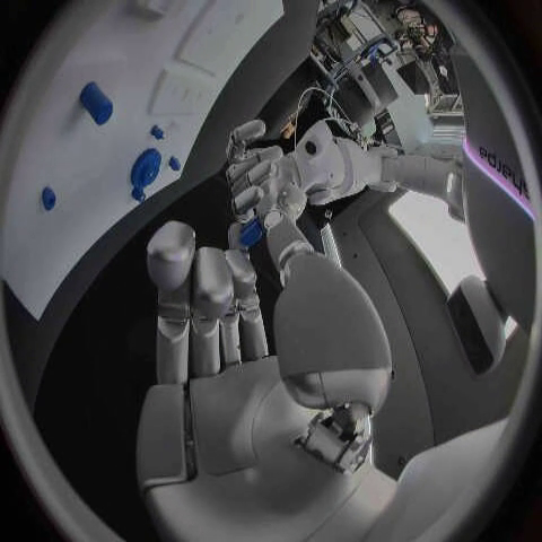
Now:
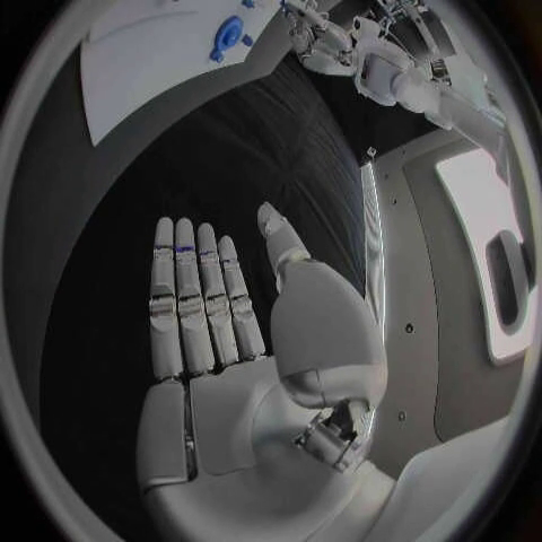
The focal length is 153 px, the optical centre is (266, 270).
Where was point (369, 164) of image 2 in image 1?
[328, 226]
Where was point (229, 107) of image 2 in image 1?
[185, 201]
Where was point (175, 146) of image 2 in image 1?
[130, 249]
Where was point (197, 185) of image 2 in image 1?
[151, 292]
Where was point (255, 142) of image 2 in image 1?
[211, 236]
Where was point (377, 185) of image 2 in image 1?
[337, 244]
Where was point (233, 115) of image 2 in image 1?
[188, 209]
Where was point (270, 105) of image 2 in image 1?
[227, 192]
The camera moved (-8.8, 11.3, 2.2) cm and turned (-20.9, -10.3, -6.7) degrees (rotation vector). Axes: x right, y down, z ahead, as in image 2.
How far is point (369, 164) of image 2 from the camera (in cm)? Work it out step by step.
In image 1: (328, 226)
Lens distortion: too large to triangulate
Depth ~ 271.3 cm
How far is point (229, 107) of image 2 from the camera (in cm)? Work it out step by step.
In image 1: (185, 201)
Lens distortion: too large to triangulate
Depth ~ 81.1 cm
